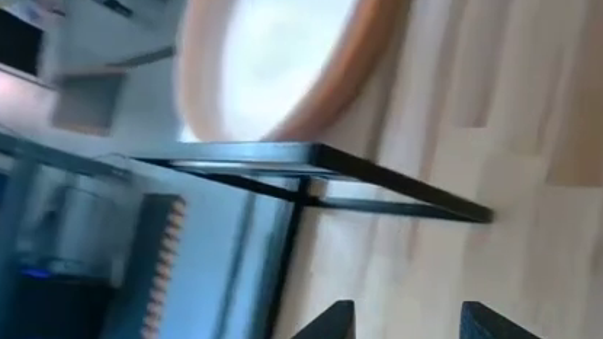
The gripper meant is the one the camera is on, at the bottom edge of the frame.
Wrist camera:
Query: You're trying to reach the tan plate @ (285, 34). Move left or right?
[1] left [2] right
Result: 1
Query: how far do I still have to push forward to be even with the tan plate
[1] 55.7 in [2] 9.0 in [3] 16.5 in [4] 30.3 in
Result: 2
